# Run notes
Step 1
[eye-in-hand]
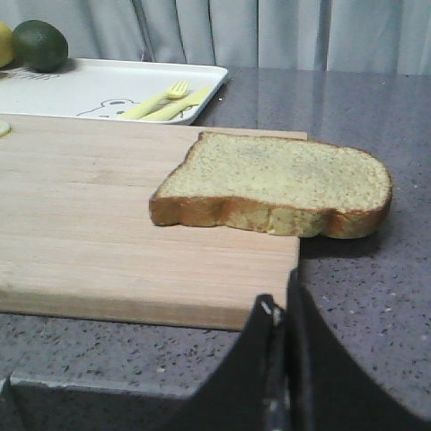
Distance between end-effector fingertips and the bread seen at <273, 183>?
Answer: 16.8cm
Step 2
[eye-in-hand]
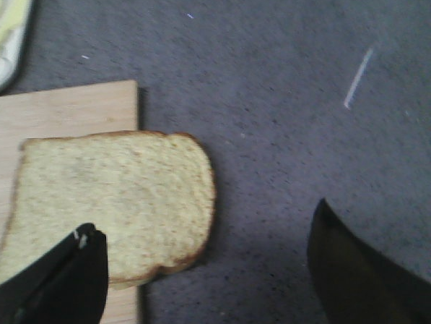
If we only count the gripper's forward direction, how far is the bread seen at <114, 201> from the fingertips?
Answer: 12.5cm
